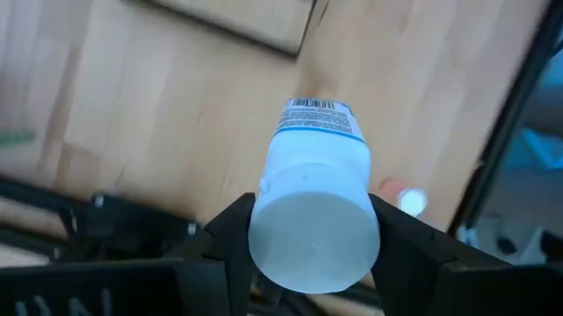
Tell me the distance from the viewpoint to the white bottle located at (316, 211).

7.8 centimeters

Which one is more in the foreground, point (495, 17) or point (367, 178)?

point (367, 178)

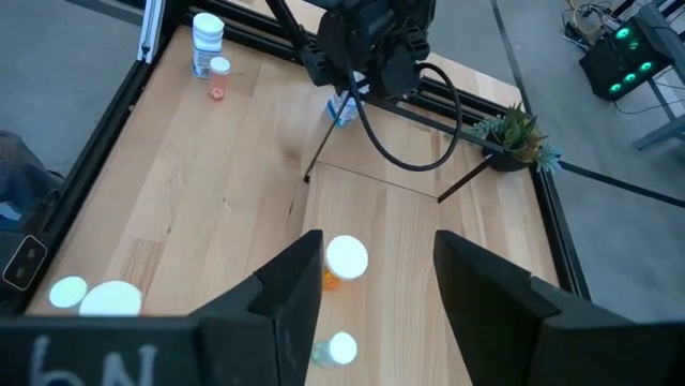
Tell me the distance from the viewpoint to the orange bottle located at (343, 263).

35.0 centimeters

Which one is more in the foreground, point (501, 303) or point (635, 110)?

point (501, 303)

